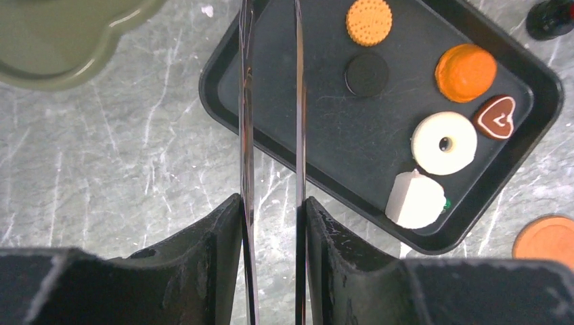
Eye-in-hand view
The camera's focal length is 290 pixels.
The width across the dark disc works out to 4.6 cm.
The real-world distance between the orange cookie at (369, 16) and the black tray at (359, 128) is approximately 11.7 cm.
From the lens, the dark disc is about 30.7 cm away.
